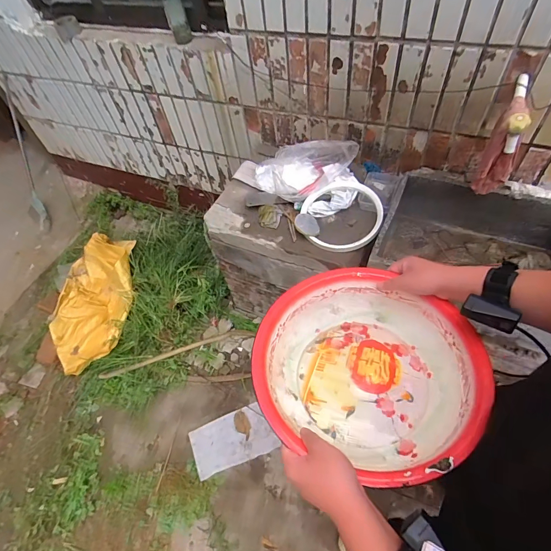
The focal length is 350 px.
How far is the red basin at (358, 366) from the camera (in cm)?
57.7
